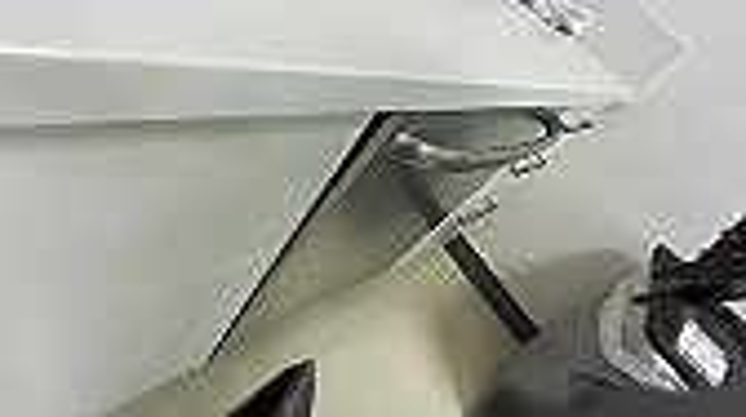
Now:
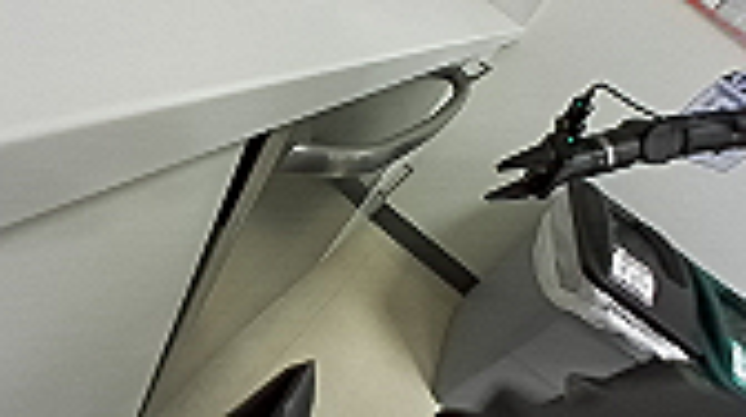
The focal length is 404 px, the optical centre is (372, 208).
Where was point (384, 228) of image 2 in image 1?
[454, 258]
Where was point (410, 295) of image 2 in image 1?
[466, 328]
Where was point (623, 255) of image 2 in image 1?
[697, 331]
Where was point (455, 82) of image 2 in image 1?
[549, 126]
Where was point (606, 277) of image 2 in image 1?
[669, 344]
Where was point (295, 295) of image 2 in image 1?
[360, 294]
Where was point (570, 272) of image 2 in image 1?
[633, 335]
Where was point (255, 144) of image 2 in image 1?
[373, 126]
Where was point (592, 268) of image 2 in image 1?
[658, 335]
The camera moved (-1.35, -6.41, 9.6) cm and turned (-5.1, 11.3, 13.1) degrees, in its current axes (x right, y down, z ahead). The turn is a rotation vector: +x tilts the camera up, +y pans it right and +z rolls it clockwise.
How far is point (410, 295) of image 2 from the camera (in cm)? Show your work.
Same point in image 1: (466, 328)
Lens distortion: small
With the camera's turn undone = (466, 328) rotated by (5.1, -11.3, -13.1) degrees = (404, 273)
Shift in y = 273 - 295 = -22 px
Pixels from centre = 273 - 208 = 65 px
Depth = (focal length * move down - pixels from centre * move ahead) / shift = (404 * (-6.41) - 65 * 9.6) / (-22) = (-2589.64 - 624) / (-22) = -3213.64 / (-22) = 146.1 cm
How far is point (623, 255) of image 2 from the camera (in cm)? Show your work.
Same point in image 1: (697, 331)
Lens distortion: small
With the camera's turn undone = (697, 331) rotated by (5.1, -11.3, -13.1) degrees = (592, 223)
Shift in y = 223 - 255 = -32 px
Pixels from centre = 223 - 208 = 15 px
Depth = (focal length * move down - pixels from centre * move ahead) / shift = (404 * (-6.41) - 15 * 9.6) / (-32) = (-2589.64 - 144) / (-32) = -2733.64 / (-32) = 85.4 cm
